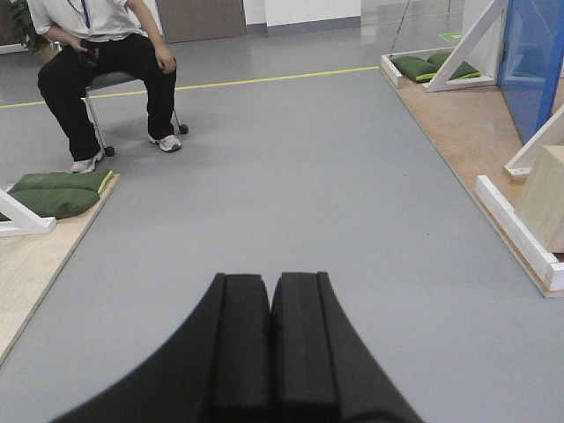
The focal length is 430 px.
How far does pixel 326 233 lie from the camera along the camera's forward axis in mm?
1587

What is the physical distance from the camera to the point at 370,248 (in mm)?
1484

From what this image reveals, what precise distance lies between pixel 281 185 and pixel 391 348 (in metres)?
0.941

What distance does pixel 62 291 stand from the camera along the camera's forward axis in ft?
4.836

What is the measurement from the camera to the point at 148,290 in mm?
1429

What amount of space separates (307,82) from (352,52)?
2.495 ft

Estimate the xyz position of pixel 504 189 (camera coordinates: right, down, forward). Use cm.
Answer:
(88.9, -1.0, 167.5)

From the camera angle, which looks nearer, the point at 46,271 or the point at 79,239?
the point at 46,271

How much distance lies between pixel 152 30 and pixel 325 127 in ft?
3.349

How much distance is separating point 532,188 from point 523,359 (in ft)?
1.708

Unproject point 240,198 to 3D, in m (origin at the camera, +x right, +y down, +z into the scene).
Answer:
(-0.133, 0.030, 1.872)

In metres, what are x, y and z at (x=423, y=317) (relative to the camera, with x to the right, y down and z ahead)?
(0.418, 0.346, 1.204)

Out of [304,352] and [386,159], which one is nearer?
[304,352]

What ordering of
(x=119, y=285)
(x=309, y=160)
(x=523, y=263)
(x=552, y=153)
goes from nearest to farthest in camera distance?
(x=552, y=153) < (x=523, y=263) < (x=119, y=285) < (x=309, y=160)

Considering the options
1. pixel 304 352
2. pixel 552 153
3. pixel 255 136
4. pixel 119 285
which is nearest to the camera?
pixel 304 352

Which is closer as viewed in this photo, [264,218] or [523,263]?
[523,263]

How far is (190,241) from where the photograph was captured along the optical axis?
1638 mm

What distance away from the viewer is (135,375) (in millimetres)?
92

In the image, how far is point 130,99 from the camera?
327.6 centimetres

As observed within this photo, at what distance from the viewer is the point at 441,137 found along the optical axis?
212.0 centimetres

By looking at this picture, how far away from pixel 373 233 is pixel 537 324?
563 millimetres

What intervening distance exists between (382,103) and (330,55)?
48.17 inches

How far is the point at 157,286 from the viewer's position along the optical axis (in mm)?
1438
